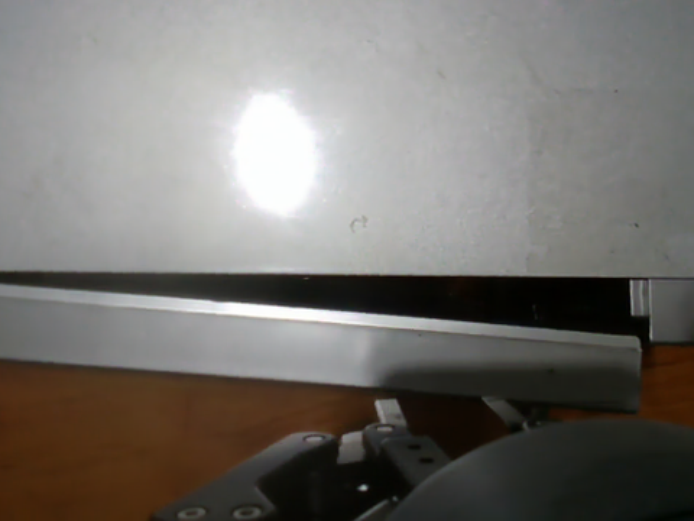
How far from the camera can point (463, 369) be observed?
239mm

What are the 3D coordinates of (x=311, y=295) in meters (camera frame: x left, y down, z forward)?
(0.013, 0.013, 0.239)

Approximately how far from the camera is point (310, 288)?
24.0 cm

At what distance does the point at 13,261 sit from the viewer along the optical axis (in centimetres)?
23.4

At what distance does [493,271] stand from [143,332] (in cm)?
12.9

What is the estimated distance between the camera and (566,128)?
0.24 meters

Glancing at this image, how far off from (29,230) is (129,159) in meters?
0.04

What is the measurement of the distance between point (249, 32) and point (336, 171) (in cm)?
5.9

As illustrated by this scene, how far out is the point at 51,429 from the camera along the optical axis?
0.50m

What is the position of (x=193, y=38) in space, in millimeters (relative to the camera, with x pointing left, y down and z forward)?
(56, -81, 237)

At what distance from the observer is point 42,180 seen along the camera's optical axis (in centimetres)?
23.5

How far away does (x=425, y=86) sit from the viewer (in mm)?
238

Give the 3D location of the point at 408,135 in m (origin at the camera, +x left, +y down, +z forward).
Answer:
(-0.022, -0.045, 0.237)

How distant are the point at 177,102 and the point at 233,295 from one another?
7.3 centimetres

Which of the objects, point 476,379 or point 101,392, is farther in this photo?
point 101,392

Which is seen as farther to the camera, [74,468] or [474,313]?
[74,468]

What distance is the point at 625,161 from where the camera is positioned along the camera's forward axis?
0.24 m

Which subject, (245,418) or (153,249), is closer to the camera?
(153,249)

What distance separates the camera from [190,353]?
0.24 meters

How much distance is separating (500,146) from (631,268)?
0.208 feet

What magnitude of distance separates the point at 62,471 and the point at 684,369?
0.48 meters
